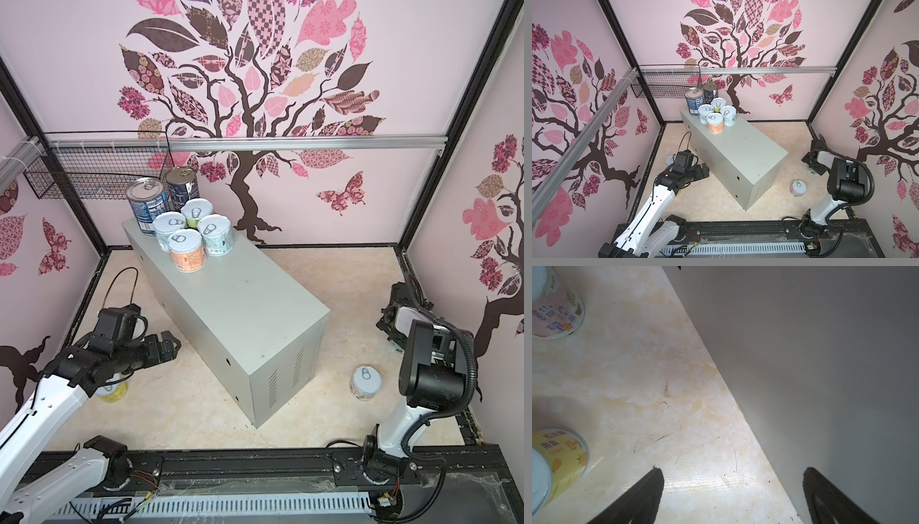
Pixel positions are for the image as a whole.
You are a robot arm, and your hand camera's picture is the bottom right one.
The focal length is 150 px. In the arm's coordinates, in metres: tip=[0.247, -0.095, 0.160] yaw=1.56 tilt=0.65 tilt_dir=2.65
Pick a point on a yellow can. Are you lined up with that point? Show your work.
Yellow can: at (562, 457)
Where the gripper would land, going straight down: (698, 436)
Error right in the image: about -0.138 m
Error up in the image: about -0.003 m
Image right, in the arm's axes = (cos(yaw), sin(yaw)) = (cos(1.56), sin(1.56)) = (0.011, 1.000)
Image up, in the arm's axes = (-sin(yaw), cos(yaw)) = (-1.000, 0.011)
Move = error right * image right + error up * image up = -0.138 * (0.011, 1.000) + (-0.003) * (-1.000, 0.011) = (0.001, -0.138) m
Goal = tip + move = (0.247, -0.095) + (0.001, -0.138) = (0.248, -0.233) m
Distance to move = sqrt(0.001^2 + (-0.138)^2) = 0.138 m
Lined up (within 0.02 m)? 0.138 >= 0.02, so no
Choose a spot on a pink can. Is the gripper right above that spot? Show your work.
Pink can: at (555, 312)
Where the gripper would land, going straight down: (698, 436)
Error right in the image: about -0.157 m
Error up in the image: about 0.136 m
Image right, in the arm's axes = (cos(yaw), sin(yaw)) = (cos(1.56), sin(1.56)) = (0.011, 1.000)
Image up, in the arm's axes = (-sin(yaw), cos(yaw)) = (-1.000, 0.011)
Move = error right * image right + error up * image up = -0.157 * (0.011, 1.000) + 0.136 * (-1.000, 0.011) = (-0.138, -0.156) m
Goal = tip + move = (0.247, -0.095) + (-0.138, -0.156) = (0.109, -0.251) m
Distance to move = sqrt((-0.138)^2 + (-0.156)^2) = 0.208 m
Lined up (within 0.02 m)? 0.208 >= 0.02, so no
